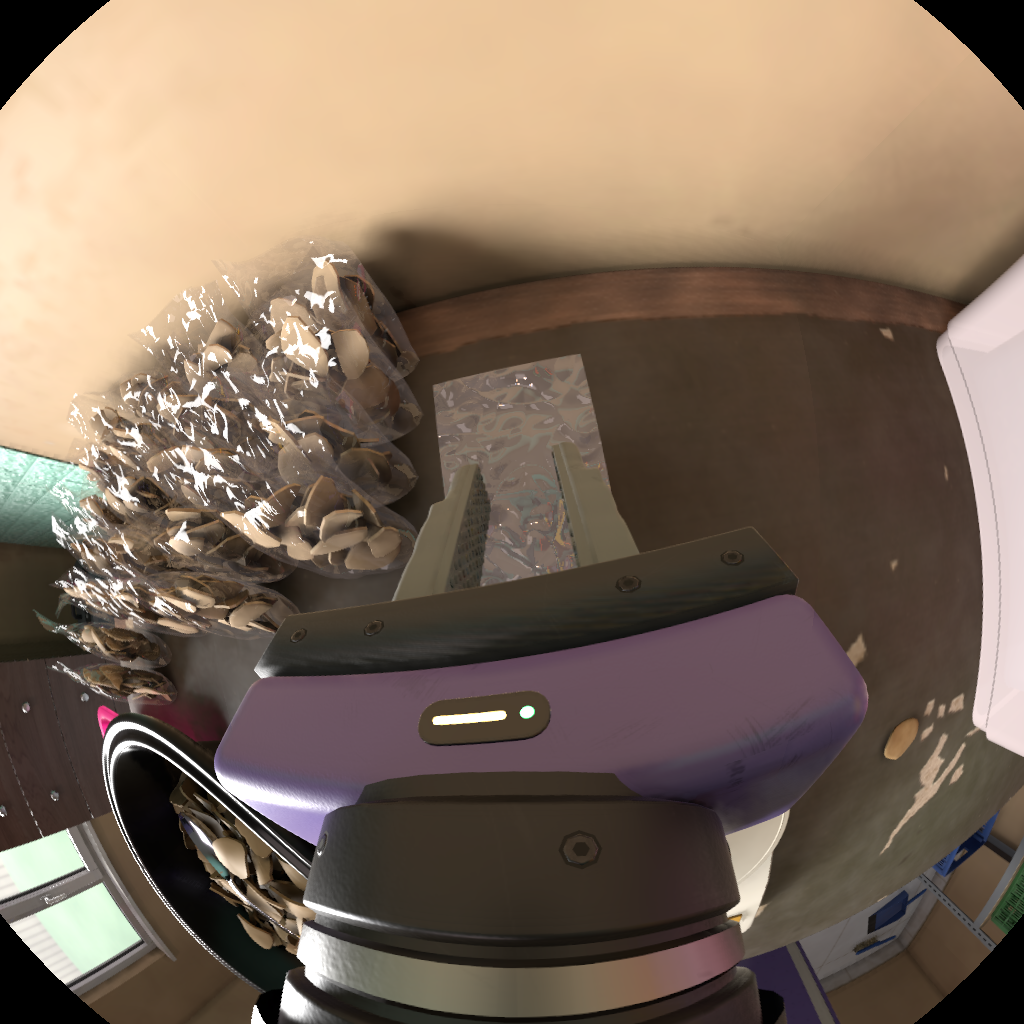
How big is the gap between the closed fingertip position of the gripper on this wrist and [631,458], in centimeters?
7.9

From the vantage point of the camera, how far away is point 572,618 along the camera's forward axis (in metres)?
0.064

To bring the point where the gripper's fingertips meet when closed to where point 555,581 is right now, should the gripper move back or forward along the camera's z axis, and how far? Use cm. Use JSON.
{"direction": "back", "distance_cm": 11.1}

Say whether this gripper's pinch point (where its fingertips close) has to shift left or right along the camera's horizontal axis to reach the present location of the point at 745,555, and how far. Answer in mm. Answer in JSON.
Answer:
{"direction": "right", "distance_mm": 40}

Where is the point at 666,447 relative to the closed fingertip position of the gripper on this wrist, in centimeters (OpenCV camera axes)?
(8.9, -2.2, 3.6)

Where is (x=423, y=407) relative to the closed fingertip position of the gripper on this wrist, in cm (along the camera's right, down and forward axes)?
(-6.2, -5.3, 6.4)

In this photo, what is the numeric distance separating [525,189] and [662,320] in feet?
0.405

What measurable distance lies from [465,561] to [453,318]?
20.4cm

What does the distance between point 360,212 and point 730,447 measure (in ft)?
0.855

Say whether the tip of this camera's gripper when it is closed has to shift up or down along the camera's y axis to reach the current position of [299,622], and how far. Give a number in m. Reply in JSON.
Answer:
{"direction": "down", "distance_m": 0.043}

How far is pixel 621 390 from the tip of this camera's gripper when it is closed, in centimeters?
9.7

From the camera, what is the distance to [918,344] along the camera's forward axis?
0.188 meters

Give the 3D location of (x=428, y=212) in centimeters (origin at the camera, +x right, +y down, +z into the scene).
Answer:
(-4.8, -17.3, 17.7)

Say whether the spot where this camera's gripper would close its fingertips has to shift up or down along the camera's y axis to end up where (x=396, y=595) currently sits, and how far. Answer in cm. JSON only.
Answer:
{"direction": "down", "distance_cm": 3.9}

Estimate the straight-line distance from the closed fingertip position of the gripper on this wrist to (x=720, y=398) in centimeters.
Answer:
14.4

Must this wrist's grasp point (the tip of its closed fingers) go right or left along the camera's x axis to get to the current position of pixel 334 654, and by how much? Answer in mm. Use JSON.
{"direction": "left", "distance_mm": 39}

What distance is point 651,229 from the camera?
0.200 metres

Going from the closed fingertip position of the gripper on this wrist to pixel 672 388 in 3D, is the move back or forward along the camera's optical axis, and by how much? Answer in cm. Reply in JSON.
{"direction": "forward", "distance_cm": 3.9}

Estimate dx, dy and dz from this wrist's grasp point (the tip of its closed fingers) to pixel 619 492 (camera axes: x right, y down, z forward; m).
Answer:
(0.059, 0.005, 0.038)

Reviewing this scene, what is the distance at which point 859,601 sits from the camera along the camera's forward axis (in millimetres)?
186
